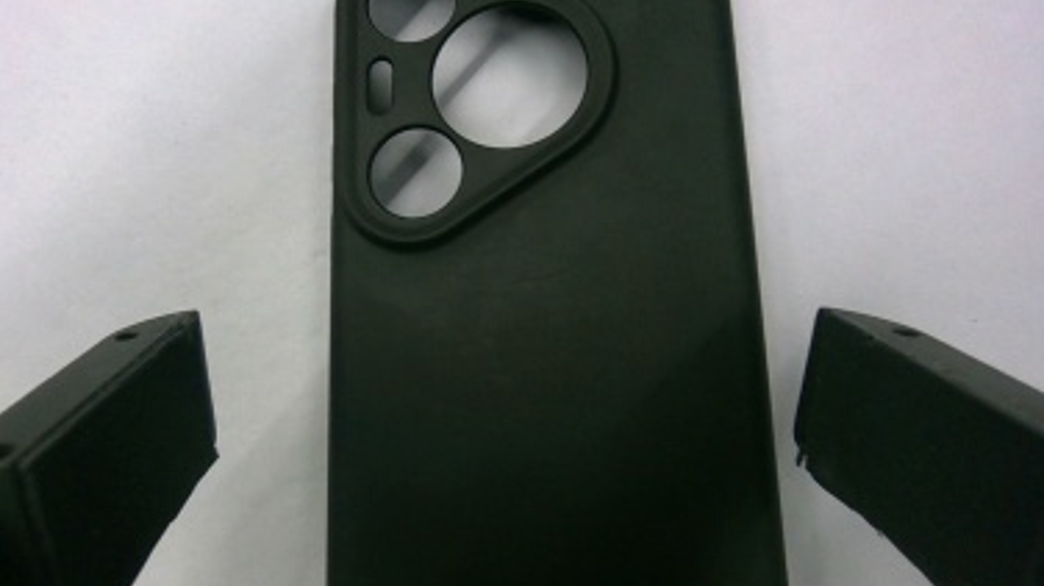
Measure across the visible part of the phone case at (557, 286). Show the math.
Physical size ≈ 7.9 cm
Opposite edges: (331, 286), (756, 286)
Apparent size = 756 - 331 = 425 px
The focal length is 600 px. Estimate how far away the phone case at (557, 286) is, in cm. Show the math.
Distance from the camera = focal length × physical size / apparent size = 600 × 7.9 / 425 = 11.2 cm
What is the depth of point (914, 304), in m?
0.107
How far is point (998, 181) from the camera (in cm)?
10.9
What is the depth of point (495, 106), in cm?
12.5
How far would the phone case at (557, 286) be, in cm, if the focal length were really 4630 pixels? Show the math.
Distance from the camera = focal length × physical size / apparent size = 4630 × 7.9 / 425 = 86.1 cm
